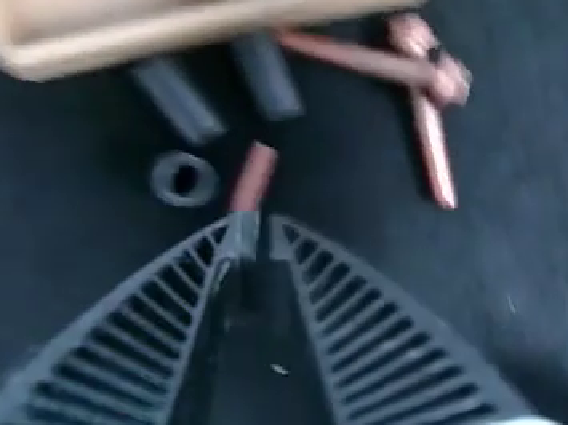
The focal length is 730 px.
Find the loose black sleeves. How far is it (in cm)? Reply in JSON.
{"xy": [176, 98], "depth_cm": 26.1}
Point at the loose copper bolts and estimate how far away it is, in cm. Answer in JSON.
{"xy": [432, 139], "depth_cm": 28.5}
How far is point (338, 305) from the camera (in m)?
0.106
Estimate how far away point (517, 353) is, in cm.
28.5
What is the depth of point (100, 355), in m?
0.095
